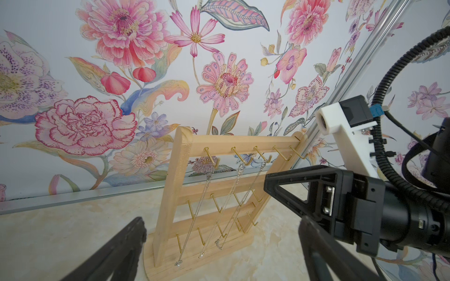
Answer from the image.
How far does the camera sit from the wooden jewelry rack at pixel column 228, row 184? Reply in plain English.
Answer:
It's roughly 26.4 cm from the lens.
